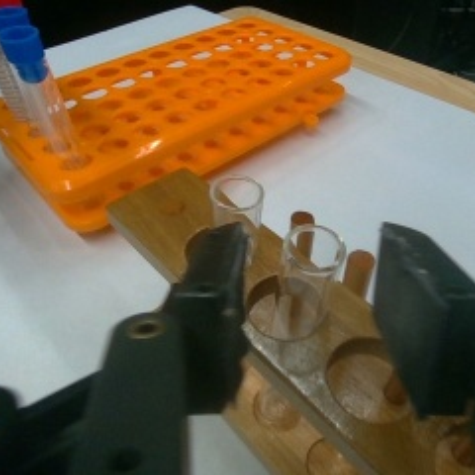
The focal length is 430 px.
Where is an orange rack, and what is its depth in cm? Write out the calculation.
Location: (177, 105)
Edge pixels: (22, 172), (349, 63)
Size in the image = √((349 - 22)² + (172 - 63)²) = 345 px
Actual size ≈ 23.7 cm
Distance = focal length · actual size / size in the image = 430 · 23.7 / 345 = 29.5 cm
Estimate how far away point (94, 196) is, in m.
0.246
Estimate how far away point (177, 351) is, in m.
0.064
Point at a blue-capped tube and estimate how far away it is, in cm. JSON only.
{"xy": [20, 40], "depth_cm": 17.6}
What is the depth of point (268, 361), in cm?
11.0
